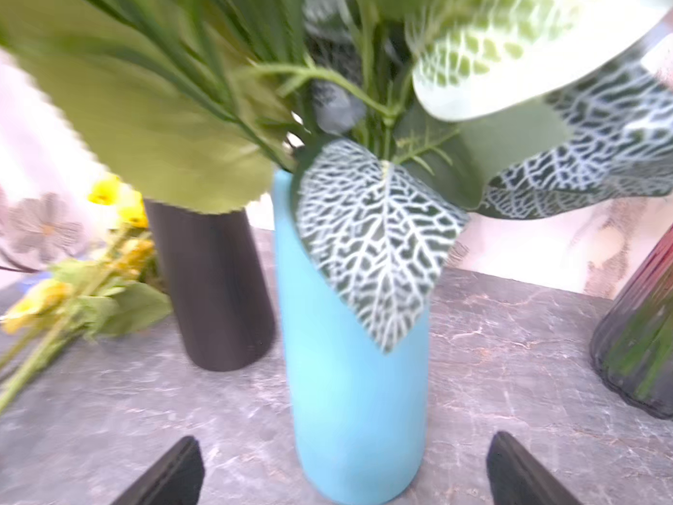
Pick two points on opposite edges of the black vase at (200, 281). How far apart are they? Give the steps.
Real size: about 8.3 cm
Edges: (168, 291), (260, 265)
Apparent size = sqrt((260 - 168)^2 + (291 - 265)^2) = 96 px
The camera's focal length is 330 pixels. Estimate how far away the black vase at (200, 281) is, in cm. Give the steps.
Distance from the camera = focal length * real size / apparent size = 330 * 8.3 / 96 = 28.5 cm
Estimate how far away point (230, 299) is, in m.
0.285
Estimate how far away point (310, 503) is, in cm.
23.9
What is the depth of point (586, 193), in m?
0.098
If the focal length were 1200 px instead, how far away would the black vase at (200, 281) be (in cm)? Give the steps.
Distance from the camera = focal length * real size / apparent size = 1200 * 8.3 / 96 = 103.8 cm
